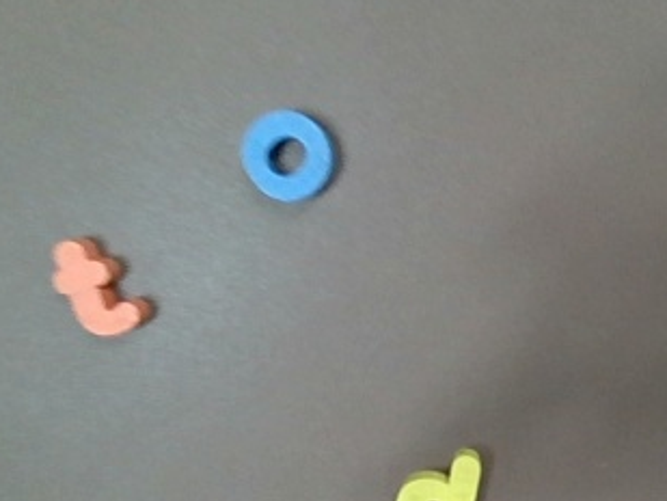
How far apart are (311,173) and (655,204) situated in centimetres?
9.8

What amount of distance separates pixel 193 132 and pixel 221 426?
0.289 ft

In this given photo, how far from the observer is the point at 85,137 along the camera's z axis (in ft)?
0.865

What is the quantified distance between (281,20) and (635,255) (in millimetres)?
121

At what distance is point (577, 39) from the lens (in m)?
0.232

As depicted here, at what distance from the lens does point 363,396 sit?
252mm

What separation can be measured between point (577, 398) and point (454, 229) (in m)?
0.062

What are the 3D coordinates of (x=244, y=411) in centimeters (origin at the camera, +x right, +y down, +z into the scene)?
(-2.6, 4.9, 26.0)

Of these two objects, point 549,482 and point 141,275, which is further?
point 141,275

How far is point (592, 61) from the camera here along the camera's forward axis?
231mm

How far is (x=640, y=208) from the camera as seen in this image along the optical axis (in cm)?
23.1

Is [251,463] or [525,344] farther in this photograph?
[251,463]

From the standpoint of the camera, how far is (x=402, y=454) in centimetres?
25.1

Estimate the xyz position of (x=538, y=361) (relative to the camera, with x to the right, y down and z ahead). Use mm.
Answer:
(60, 33, 240)

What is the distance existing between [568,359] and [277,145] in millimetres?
104

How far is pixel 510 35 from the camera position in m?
0.236

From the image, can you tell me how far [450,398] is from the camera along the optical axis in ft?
0.809

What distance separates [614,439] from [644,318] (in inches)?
1.49

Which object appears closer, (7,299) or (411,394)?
(411,394)

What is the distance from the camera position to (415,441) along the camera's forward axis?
0.820 ft

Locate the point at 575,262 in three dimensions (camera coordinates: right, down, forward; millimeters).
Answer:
(70, 3, 236)
